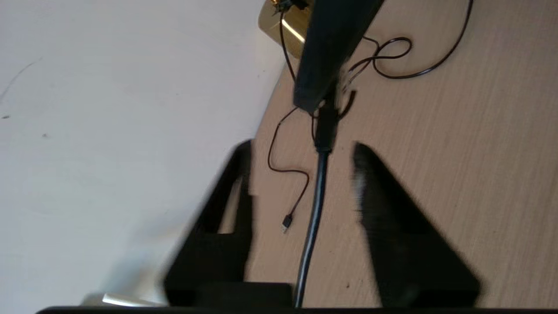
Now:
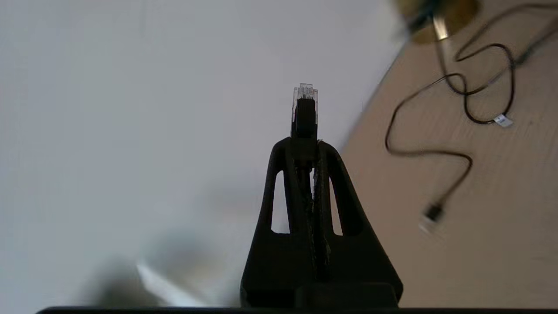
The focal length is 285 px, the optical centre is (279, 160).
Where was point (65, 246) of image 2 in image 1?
[41, 290]
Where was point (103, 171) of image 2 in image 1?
[53, 235]
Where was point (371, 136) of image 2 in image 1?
[262, 150]
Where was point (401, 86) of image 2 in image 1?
[281, 104]
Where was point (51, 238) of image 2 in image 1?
[29, 288]
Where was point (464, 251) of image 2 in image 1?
[299, 246]
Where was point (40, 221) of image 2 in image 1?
[17, 279]
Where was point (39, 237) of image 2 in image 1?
[20, 289]
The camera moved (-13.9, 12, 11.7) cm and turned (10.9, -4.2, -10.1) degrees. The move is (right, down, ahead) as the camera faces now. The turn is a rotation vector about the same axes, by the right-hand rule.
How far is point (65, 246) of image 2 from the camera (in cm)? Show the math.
Match in image 1: (41, 290)
Lens distortion: small
Without the rotation = (41, 290) rotated by (-10.9, 4.2, 10.1) degrees = (30, 305)
Shift in y = 305 - 246 = 59 px
Pixels from centre = 305 - 160 = 145 px
Depth = (focal length * move down - pixels from centre * move ahead) / shift = (285 * 12 - 145 * 11.7) / 59 = (3420 - 1696.5) / 59 = 1723.5 / 59 = 29.2 cm
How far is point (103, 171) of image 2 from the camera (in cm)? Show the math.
Match in image 1: (53, 235)
Lens distortion: small
Without the rotation = (53, 235) rotated by (-10.9, 4.2, 10.1) degrees = (60, 250)
Shift in y = 250 - 171 = 79 px
Pixels from centre = 250 - 160 = 90 px
Depth = (focal length * move down - pixels from centre * move ahead) / shift = (285 * 12 - 90 * 11.7) / 79 = (3420 - 1053) / 79 = 2367 / 79 = 30.0 cm
